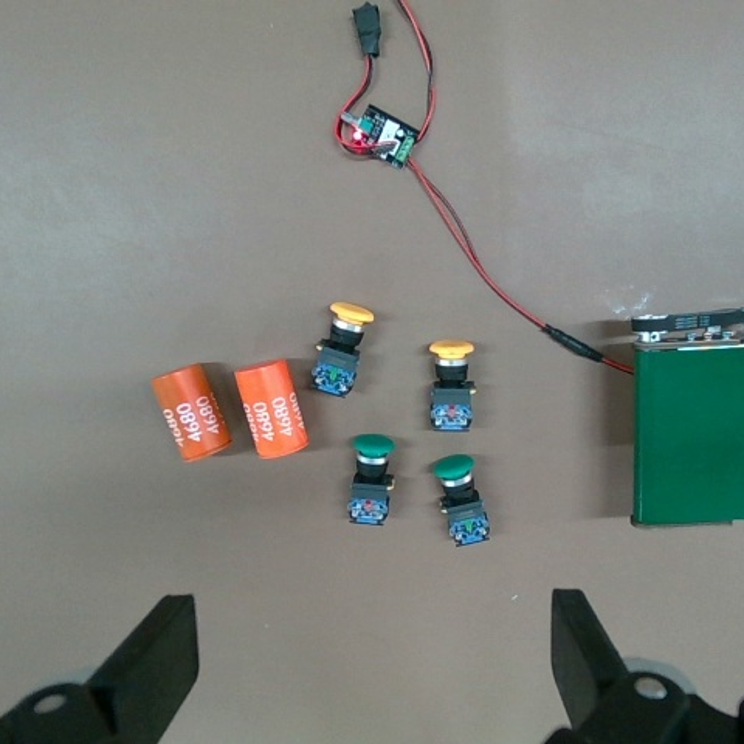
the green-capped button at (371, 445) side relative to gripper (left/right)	Left.
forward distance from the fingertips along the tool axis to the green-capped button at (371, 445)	0.377 meters.
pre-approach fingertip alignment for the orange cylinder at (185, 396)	Left by 0.191 meters and up by 0.016 meters.
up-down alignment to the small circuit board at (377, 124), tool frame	Up by 0.245 meters.
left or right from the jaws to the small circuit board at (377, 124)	Left.
